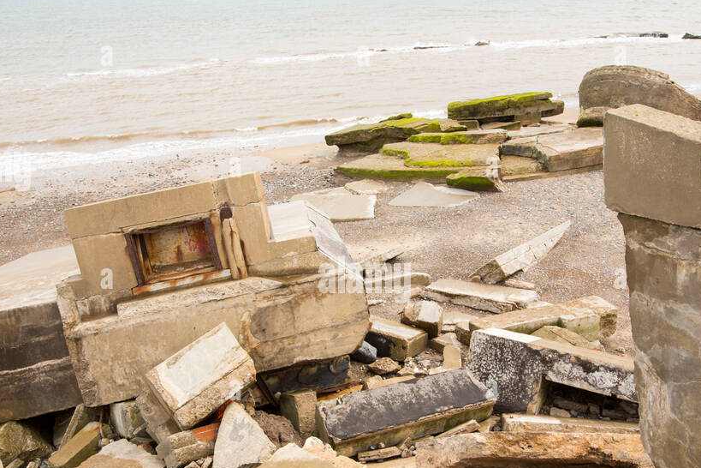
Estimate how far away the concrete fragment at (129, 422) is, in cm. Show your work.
Edge pixels: (117, 402), (134, 437)
Actual size ≈ 32.1 cm
Size in pixels = sqrt((134 - 117)^2 + (437 - 402)^2) = 39 px
Focal length ≈ 640 px
Distance = focal length * actual size / size in pixels = 640 * 32.1 / 39 = 526.8 cm
